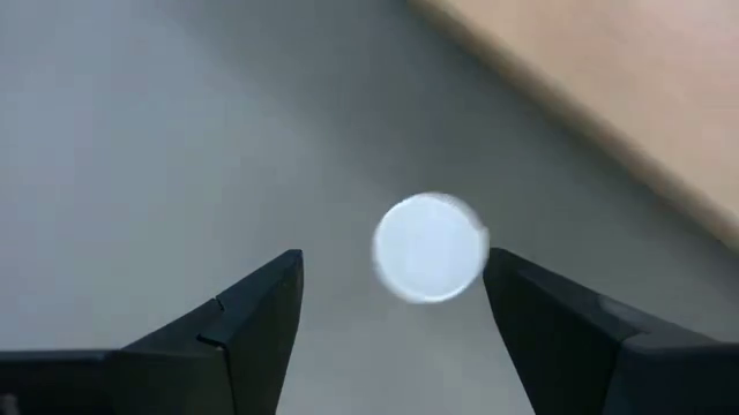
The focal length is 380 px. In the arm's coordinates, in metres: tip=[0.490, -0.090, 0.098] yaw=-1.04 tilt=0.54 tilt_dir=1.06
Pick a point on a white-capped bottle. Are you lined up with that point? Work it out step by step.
White-capped bottle: pixel (430, 247)
Spot straight below the gripper: (401, 269)
Gap right in the picture ≈ 0.011 m
Gap up in the picture ≈ 0.006 m
Picture right, in the arm's axes = (cos(yaw), sin(yaw)) = (cos(-1.04), sin(-1.04)) = (0.506, -0.862)
Picture up, in the arm's axes = (-sin(yaw), cos(yaw)) = (0.862, 0.506)
Move = gap right · picture right + gap up · picture up = 0.011 · (0.506, -0.862) + 0.006 · (0.862, 0.506) = (0.011, -0.006) m
New position = tip + move = (0.490, -0.090) + (0.011, -0.006) = (0.501, -0.096) m
Length of the move = √(0.011² + (-0.006)²) = 0.013 m
Lined up (within 0.02 m)? 0.013 < 0.02, so yes
